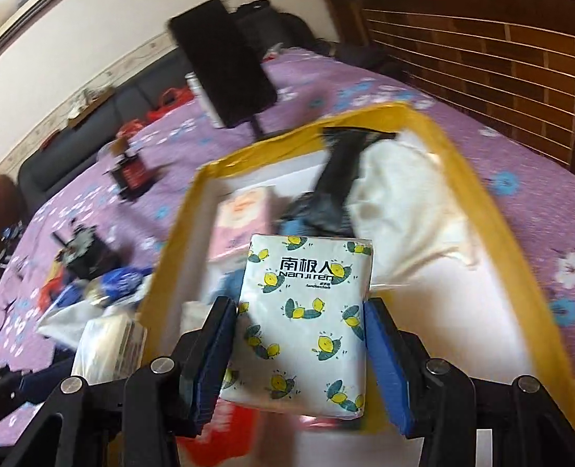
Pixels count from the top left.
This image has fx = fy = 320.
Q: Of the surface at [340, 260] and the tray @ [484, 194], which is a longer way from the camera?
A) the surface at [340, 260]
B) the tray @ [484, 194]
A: B
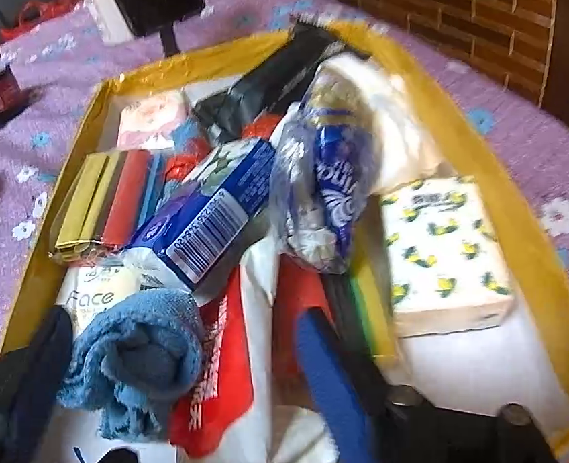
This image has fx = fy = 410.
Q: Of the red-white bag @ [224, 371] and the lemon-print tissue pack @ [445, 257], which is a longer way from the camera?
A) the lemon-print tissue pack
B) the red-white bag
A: A
